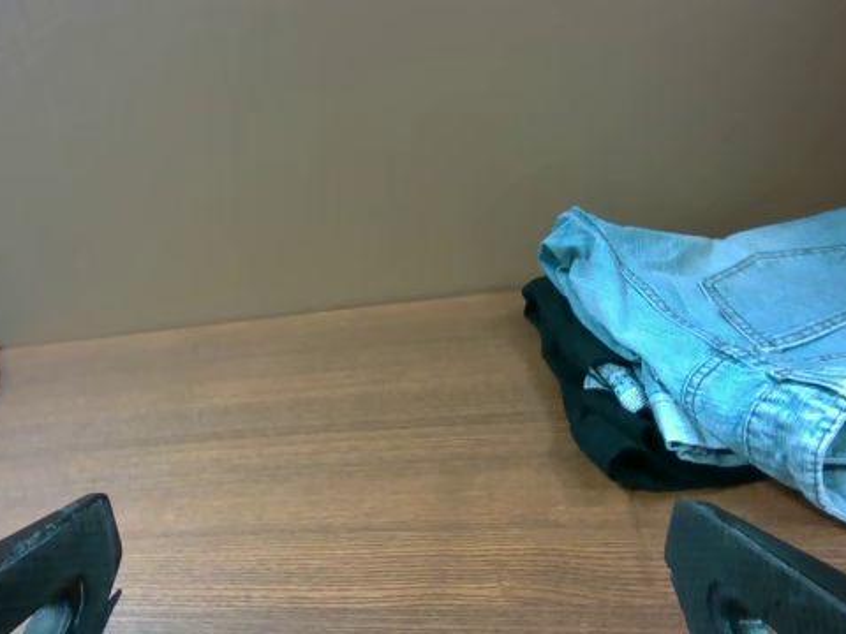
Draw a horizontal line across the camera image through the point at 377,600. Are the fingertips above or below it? Above.
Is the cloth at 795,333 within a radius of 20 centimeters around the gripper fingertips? No.
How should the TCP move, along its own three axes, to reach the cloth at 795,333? Right by 25.3 centimeters, down by 9.4 centimeters and forward by 26.2 centimeters.
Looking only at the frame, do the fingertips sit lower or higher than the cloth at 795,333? Lower.
